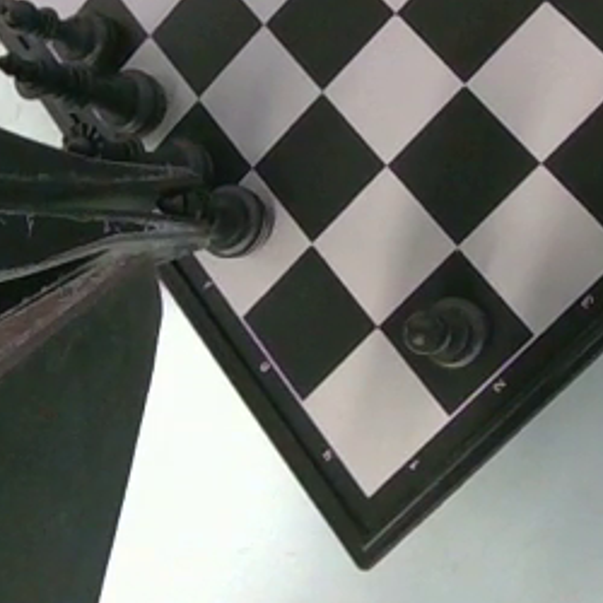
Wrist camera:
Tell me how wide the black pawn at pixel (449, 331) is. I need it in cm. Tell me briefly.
2.4cm
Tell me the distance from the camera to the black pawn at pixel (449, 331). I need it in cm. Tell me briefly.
27.0cm.
